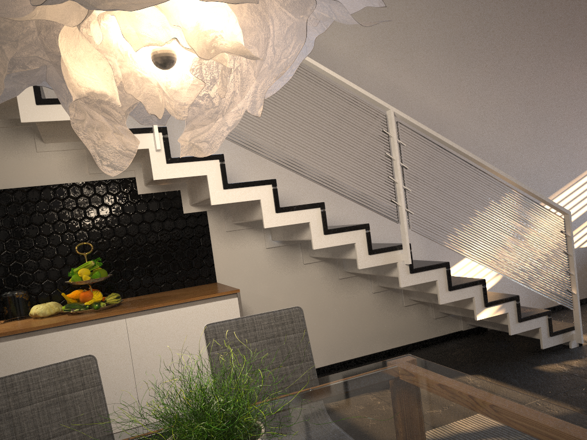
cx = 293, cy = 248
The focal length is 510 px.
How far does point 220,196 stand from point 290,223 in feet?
1.49

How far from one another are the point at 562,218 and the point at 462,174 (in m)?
0.97

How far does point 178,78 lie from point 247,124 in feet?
5.47

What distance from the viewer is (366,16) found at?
13.9 ft

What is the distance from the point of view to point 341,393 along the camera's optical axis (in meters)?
1.63

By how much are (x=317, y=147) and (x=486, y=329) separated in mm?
2739

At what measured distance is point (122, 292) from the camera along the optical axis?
351 centimetres

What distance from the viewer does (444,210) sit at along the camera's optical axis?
3389 mm

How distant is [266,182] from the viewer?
9.71 feet

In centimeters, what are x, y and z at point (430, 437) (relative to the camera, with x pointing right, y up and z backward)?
(34, -47, -126)

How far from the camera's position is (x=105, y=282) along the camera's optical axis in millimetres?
3463

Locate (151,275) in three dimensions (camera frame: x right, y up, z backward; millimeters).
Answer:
(-1004, -193, -3578)

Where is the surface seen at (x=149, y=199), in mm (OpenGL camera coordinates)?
(-1010, 340, -3569)

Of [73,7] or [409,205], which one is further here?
[409,205]

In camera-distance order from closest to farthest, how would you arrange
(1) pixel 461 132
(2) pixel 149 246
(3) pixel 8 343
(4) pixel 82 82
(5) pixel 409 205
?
(4) pixel 82 82
(3) pixel 8 343
(5) pixel 409 205
(2) pixel 149 246
(1) pixel 461 132

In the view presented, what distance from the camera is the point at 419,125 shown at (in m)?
3.29

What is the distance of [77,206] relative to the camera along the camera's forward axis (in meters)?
3.39

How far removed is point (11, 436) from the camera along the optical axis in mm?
1587

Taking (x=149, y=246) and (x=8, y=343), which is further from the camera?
(x=149, y=246)

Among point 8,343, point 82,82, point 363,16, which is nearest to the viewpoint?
point 82,82

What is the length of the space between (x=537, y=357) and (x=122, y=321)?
118 inches

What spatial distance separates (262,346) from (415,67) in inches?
129

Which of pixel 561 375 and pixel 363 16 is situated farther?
pixel 363 16
